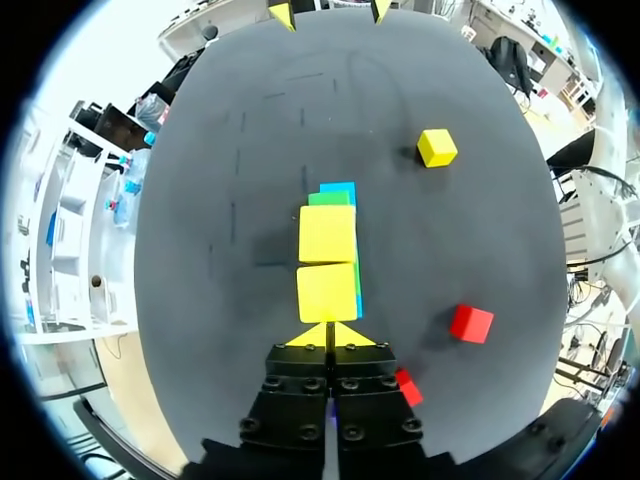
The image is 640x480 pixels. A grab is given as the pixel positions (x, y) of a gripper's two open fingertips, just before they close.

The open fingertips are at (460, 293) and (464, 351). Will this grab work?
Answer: Yes

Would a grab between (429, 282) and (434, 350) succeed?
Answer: No

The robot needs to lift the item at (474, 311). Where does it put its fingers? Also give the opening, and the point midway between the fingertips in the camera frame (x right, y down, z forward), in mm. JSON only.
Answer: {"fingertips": [[464, 289], [464, 353]], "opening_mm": 70, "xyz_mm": [136, 78, 169]}

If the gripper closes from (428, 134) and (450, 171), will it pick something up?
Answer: Yes

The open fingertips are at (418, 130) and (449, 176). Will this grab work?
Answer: Yes

